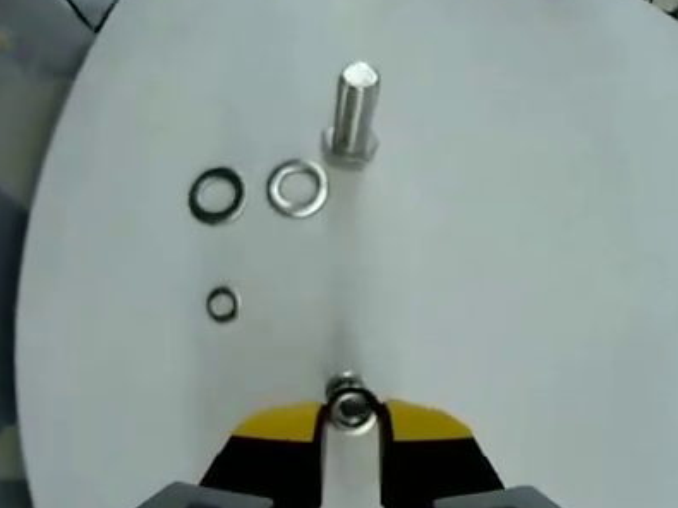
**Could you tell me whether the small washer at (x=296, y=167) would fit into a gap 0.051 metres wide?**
yes

